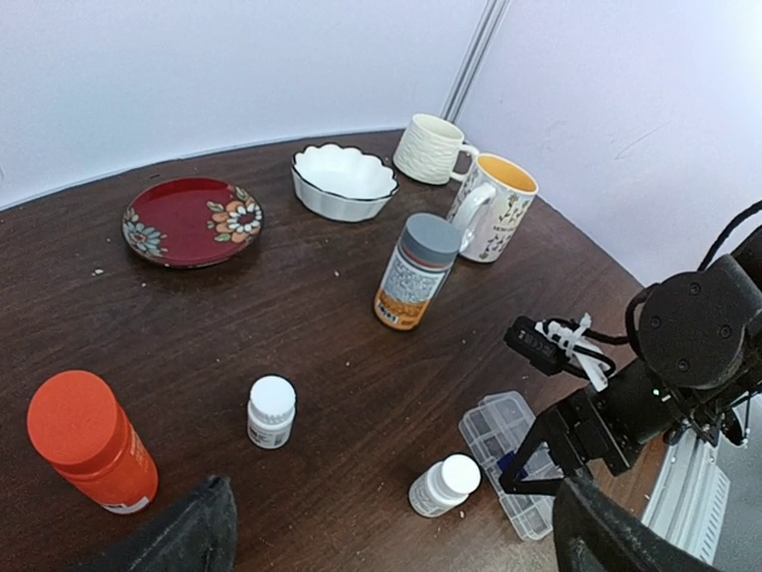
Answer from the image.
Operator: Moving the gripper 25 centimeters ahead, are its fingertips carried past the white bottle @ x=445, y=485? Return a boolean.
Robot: True
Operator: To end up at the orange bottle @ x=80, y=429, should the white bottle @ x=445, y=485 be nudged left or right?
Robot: left
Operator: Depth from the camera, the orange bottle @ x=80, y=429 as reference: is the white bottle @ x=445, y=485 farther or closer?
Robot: farther
